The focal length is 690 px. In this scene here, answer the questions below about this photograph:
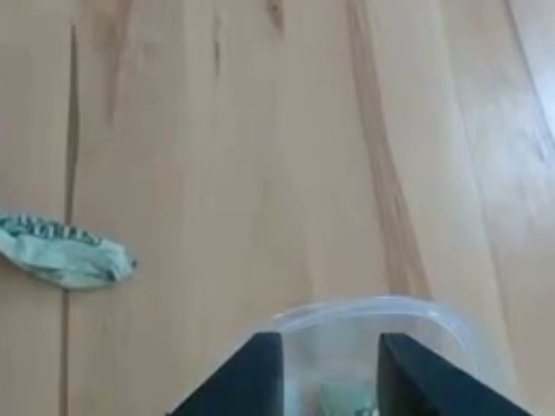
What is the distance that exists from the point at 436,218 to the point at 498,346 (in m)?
0.057

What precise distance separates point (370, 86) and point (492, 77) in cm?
7.5

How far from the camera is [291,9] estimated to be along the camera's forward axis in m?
0.306

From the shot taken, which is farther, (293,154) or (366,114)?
(366,114)

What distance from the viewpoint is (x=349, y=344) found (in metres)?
0.244

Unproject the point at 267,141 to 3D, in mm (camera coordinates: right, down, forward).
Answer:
(-4, -25, 270)

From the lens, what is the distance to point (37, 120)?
0.767 ft

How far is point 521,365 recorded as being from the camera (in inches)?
10.81

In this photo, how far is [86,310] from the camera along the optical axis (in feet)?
0.700

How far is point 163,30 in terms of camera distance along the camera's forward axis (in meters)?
0.272

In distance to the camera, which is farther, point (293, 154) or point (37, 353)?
point (293, 154)

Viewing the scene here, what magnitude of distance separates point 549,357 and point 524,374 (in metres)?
0.017

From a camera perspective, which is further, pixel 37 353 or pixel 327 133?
pixel 327 133

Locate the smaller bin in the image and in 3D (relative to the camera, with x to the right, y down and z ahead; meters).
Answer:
[351,333], at (0.026, 0.045, 0.247)

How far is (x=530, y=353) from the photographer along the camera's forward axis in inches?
10.97

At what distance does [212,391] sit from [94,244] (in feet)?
0.460

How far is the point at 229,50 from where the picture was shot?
0.282 m

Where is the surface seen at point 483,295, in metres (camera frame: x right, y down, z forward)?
(0.084, 0.036, 0.282)
